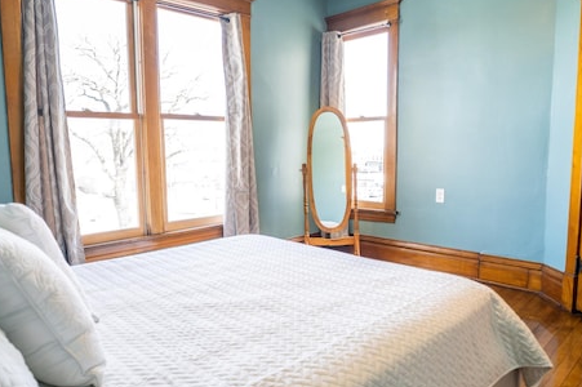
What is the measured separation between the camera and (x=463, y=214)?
3.55 m

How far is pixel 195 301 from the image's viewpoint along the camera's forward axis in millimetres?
1435

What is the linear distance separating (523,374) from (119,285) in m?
1.64

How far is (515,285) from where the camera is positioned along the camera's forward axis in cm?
328

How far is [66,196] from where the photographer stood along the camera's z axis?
8.50 feet

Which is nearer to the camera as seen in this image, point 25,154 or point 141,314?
point 141,314

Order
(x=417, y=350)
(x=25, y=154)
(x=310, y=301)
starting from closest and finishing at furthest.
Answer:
(x=417, y=350) → (x=310, y=301) → (x=25, y=154)

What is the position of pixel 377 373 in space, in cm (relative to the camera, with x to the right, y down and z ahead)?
(22, 45, 102)

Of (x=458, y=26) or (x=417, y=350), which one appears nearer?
(x=417, y=350)

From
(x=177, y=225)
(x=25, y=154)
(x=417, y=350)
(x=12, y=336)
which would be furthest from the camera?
(x=177, y=225)

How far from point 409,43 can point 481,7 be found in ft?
2.12

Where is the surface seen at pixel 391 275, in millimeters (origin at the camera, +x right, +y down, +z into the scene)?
(417, 339, 1695)

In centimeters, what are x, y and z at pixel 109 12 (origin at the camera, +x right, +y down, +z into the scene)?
(-128, -127, 289)

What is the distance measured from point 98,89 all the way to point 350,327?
253 cm

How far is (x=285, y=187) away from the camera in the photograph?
13.4 feet

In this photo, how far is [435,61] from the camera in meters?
3.62

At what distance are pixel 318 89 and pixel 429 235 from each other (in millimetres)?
1860

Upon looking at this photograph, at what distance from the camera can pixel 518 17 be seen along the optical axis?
3141 millimetres

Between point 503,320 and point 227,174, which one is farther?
point 227,174

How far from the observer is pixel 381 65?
3988 millimetres

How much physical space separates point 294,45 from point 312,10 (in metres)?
0.47

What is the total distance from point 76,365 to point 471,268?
332 cm

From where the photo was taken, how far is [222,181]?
11.8ft
